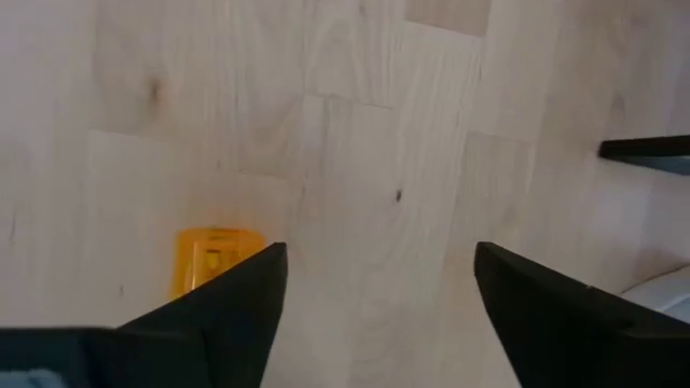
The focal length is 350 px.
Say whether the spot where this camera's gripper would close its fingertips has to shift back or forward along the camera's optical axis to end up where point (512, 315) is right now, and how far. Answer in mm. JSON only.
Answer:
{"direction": "back", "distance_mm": 24}

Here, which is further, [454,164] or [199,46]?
[454,164]

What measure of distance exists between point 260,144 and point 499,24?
0.146 meters

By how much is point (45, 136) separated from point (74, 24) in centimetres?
5.0

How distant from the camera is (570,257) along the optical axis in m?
0.222

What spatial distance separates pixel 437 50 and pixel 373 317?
0.150m

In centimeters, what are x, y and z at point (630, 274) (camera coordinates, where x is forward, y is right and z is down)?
(23.4, 19.1, 5.3)

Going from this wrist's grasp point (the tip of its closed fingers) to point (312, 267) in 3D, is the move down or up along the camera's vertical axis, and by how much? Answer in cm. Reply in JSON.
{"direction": "down", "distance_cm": 2.0}

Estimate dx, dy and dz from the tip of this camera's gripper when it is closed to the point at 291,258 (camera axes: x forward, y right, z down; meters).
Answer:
(0.074, -0.039, 0.014)

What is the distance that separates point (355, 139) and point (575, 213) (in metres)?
0.150

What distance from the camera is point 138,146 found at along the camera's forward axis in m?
0.161

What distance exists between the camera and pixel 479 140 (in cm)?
19.8

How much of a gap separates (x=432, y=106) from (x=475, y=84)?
1.12 inches

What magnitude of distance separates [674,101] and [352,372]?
0.870 ft

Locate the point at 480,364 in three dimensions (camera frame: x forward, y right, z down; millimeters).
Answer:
(217, 83, 105)

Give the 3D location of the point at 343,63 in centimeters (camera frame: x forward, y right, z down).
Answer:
(17.6, -0.2, -6.7)

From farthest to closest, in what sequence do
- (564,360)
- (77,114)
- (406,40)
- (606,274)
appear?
(606,274) → (406,40) → (77,114) → (564,360)

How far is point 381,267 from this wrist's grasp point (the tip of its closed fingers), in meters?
0.088

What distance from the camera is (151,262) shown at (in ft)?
0.551

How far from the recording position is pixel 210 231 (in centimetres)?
17.0

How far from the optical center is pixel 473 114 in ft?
0.641

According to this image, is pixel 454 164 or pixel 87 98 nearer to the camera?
pixel 87 98

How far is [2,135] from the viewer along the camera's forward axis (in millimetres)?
149

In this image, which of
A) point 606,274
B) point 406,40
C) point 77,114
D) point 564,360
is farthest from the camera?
point 606,274

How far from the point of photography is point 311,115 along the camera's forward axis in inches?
6.93

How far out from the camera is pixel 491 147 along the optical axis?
20.0 centimetres

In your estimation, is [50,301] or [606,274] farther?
[606,274]
